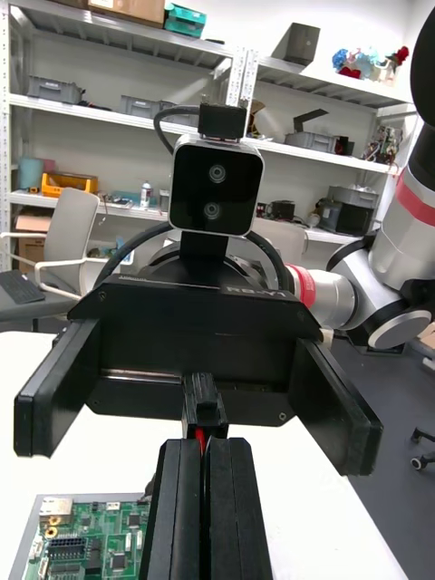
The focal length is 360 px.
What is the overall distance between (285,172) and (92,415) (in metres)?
2.70

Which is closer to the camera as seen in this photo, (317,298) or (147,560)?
(147,560)

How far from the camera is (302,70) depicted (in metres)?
2.27

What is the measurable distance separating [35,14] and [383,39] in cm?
242.2

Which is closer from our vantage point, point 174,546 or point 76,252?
point 174,546

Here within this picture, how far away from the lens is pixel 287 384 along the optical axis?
16.6 centimetres

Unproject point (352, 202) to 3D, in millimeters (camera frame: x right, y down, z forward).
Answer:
(1063, -667, 2740)

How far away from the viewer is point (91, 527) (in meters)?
0.31

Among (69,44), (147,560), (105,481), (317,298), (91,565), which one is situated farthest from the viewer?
(69,44)

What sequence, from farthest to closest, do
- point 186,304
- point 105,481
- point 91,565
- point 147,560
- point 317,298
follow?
1. point 105,481
2. point 317,298
3. point 91,565
4. point 186,304
5. point 147,560

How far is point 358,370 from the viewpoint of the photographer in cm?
248.0

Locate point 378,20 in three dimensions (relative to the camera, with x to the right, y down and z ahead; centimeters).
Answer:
(122.0, -200.1, 261.9)

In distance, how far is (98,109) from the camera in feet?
7.12

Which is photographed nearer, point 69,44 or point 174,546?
point 174,546

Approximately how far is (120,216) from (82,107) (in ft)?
2.45

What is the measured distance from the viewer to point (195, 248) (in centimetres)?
20.1

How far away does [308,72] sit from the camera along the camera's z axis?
228.3 centimetres

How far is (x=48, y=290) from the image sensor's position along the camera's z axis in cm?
163.5

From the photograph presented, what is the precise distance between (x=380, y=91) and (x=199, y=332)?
2.94 meters

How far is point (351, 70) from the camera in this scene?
7.855 feet

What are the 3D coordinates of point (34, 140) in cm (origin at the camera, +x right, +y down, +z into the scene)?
(-125.1, -103.8, 245.6)

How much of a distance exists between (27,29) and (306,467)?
9.058ft

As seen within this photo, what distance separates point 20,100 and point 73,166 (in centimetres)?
56.8
